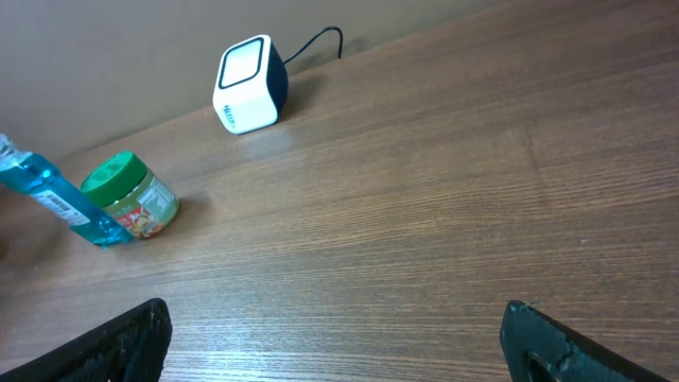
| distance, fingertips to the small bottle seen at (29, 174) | 16.4 inches. |
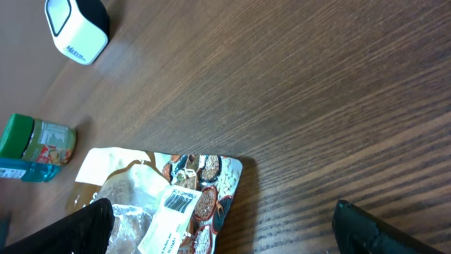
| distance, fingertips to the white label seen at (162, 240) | 2.9 inches. |
